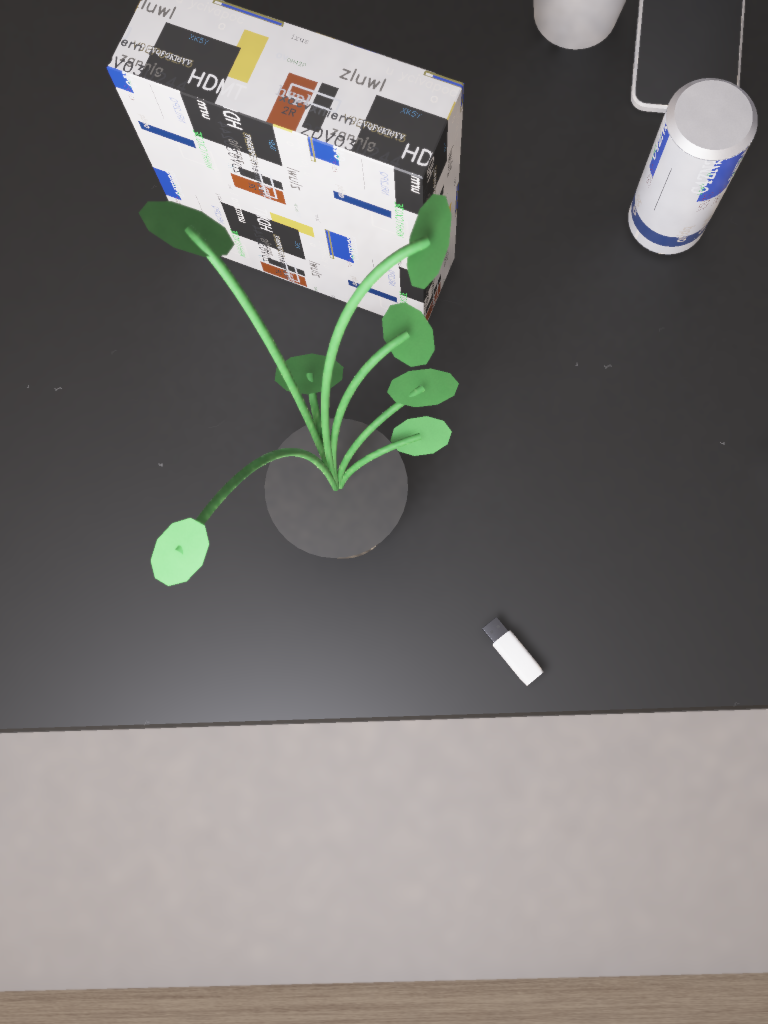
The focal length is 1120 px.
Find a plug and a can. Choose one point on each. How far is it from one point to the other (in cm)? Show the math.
Plug: at (512, 651), depth: about 71.3 cm
Can: at (691, 164), depth: about 65.8 cm
Gap across the image: about 30.9 cm
Depth gap = 71.3 - 65.8 = 5.5 cm
Distance = sqrt(gap across the image^2 + depth gap^2) = sqrt(30.9^2 + 5.5^2) = 31.4 cm
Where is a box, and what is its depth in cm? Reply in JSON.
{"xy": [293, 142], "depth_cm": 58.4}
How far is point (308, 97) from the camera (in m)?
0.577
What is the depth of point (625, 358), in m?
0.762
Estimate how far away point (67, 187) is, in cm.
80.4
